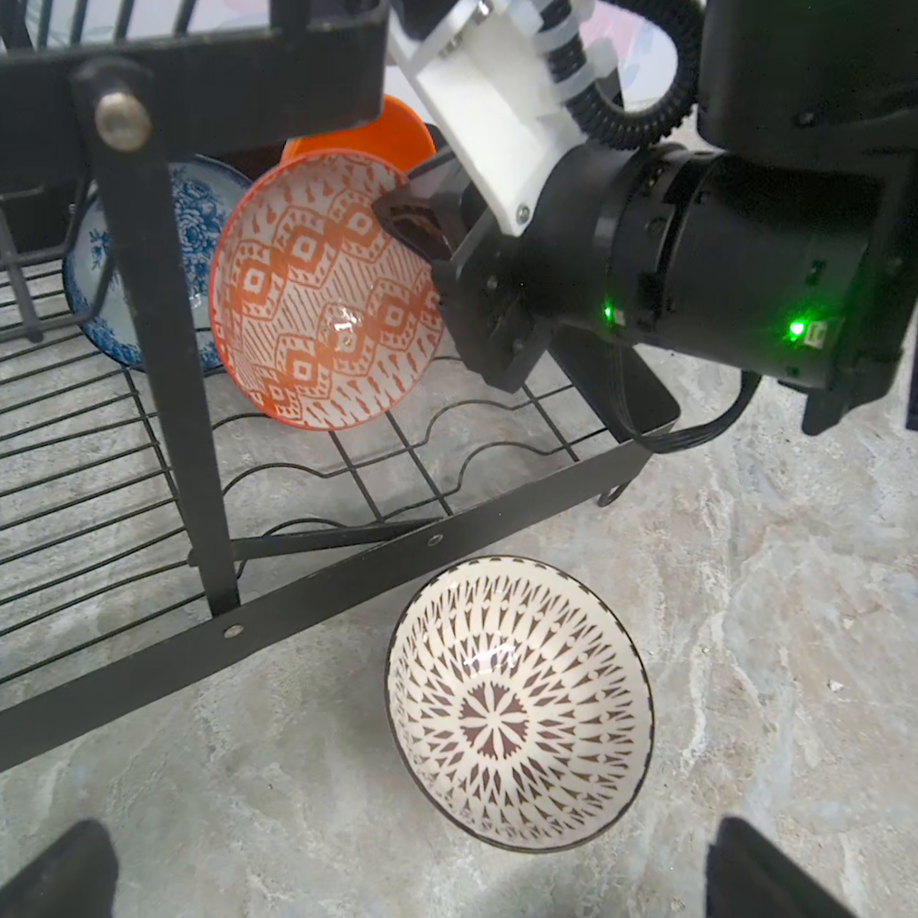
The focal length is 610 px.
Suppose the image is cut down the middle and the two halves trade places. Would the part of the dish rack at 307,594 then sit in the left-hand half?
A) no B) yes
A) no

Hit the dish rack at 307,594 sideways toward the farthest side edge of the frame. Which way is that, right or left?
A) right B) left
A) right

